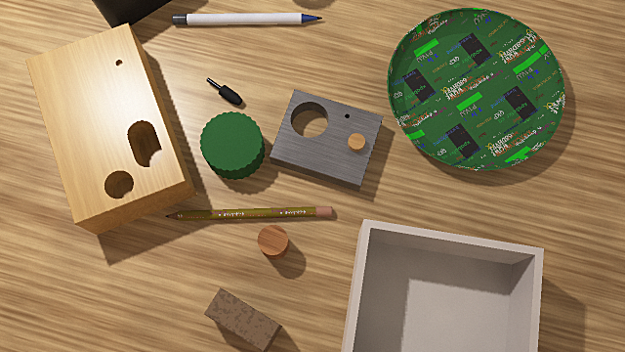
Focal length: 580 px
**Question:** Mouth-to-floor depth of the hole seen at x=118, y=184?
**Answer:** About 0.022 meters

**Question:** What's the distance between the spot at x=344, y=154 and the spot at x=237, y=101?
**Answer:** About 0.112 meters

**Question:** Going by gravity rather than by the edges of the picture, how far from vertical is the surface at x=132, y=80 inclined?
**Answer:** About 90 deg

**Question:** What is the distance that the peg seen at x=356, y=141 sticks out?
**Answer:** About 0.007 meters

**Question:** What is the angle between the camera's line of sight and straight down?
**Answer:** About 16 deg

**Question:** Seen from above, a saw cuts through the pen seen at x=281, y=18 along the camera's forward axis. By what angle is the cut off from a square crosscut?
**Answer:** About 0 deg

